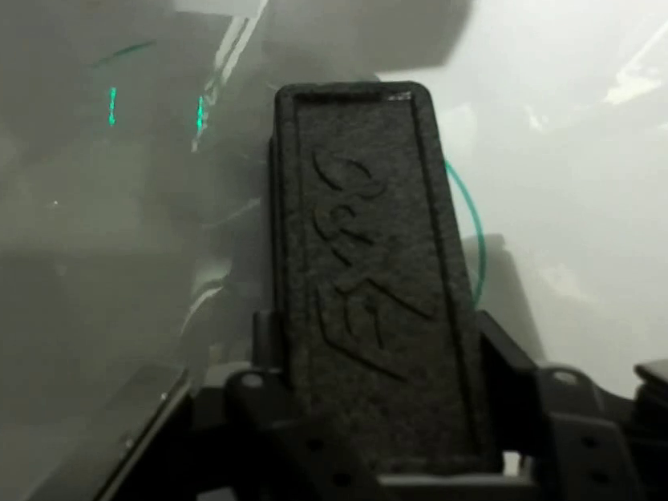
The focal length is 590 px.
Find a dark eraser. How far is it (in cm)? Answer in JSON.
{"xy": [374, 295], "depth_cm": 14.7}
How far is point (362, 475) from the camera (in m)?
0.087
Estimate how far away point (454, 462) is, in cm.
12.9
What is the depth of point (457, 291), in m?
0.145
